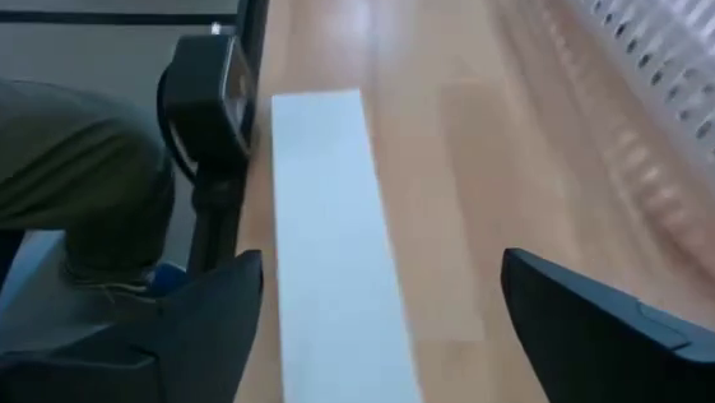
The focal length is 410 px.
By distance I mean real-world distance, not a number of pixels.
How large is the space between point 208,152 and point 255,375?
11.1cm

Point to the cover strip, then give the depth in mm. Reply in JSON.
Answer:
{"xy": [335, 267], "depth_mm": 201}

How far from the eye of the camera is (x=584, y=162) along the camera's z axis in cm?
24.2

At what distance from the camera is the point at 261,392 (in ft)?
0.566

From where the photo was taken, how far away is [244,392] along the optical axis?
0.172 m

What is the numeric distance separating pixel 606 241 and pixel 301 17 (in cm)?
24.8

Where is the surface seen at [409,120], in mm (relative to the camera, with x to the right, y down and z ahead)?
(32, -50, 251)

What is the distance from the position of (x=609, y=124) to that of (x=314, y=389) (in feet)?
0.775

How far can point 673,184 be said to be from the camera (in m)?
0.238

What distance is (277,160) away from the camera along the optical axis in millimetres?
230

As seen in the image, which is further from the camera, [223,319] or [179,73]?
[179,73]

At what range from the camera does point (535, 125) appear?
0.255 metres

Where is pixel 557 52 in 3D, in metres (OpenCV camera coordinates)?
(0.143, -0.106, 0.290)

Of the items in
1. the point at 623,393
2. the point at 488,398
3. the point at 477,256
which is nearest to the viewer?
the point at 623,393

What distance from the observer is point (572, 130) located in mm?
254

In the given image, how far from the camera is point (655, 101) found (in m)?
0.270

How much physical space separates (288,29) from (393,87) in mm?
90

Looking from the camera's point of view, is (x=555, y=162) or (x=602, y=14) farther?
(x=602, y=14)
